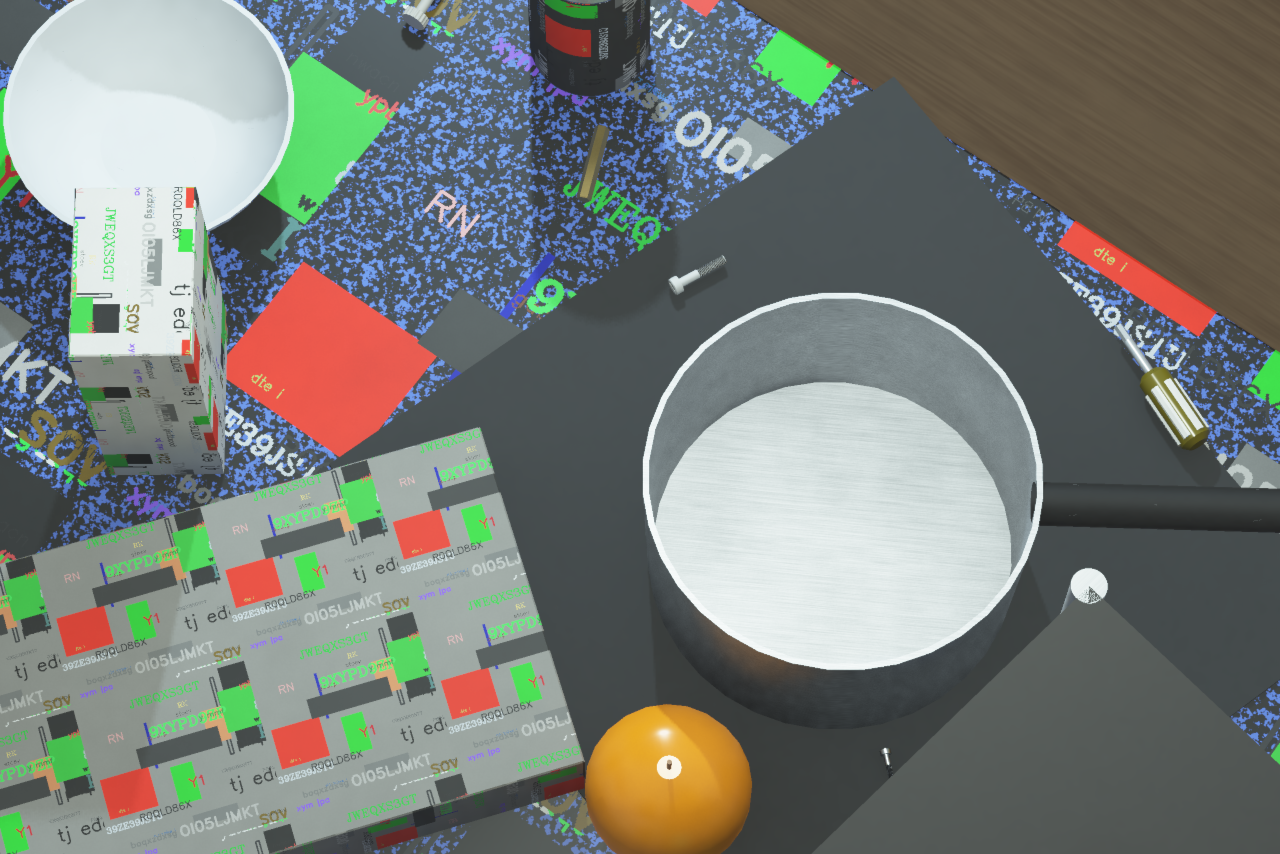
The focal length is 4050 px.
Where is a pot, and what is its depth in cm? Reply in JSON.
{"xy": [861, 508], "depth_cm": 213.2}
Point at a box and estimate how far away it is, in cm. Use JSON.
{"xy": [149, 330], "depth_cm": 198.6}
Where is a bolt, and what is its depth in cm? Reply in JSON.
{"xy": [694, 275], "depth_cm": 217.5}
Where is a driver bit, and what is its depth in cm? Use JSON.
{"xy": [593, 163], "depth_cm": 219.9}
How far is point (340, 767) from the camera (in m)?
2.034
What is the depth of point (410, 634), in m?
2.059
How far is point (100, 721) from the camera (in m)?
2.042
